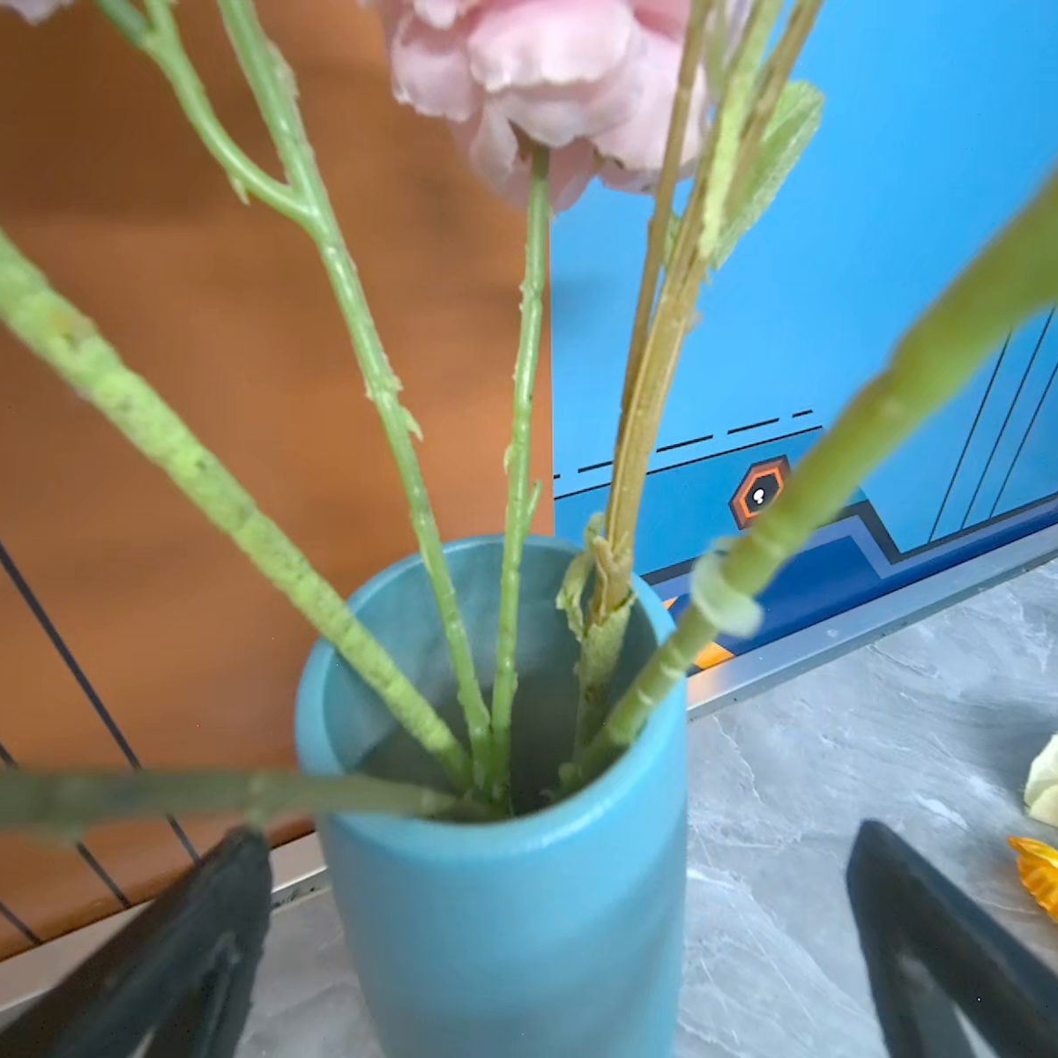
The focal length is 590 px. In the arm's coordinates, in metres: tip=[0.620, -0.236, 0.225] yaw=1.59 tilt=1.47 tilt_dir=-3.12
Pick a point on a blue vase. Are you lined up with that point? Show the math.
Blue vase: pixel (515, 927)
Spot straight below the gripper: (556, 861)
Error right in the image ≈ -0.006 m
Error up in the image ≈ -0.006 m
Image right, in the arm's axes = (cos(yaw), sin(yaw)) = (cos(1.59), sin(1.59)) = (-0.019, 1.000)
Image up, in the arm's axes = (-sin(yaw), cos(yaw)) = (-1.000, -0.019)
Move = error right × image right + error up × image up = -0.006 × (-0.019, 1.000) + (-0.006) × (-1.000, -0.019) = (0.006, -0.006) m
Goal = tip + move = (0.620, -0.236) + (0.006, -0.006) = (0.626, -0.242) m
Length of the move = √(0.006² + (-0.006)²) = 0.008 m
Lined up (within 0.02 m)? 0.008 < 0.02, so yes
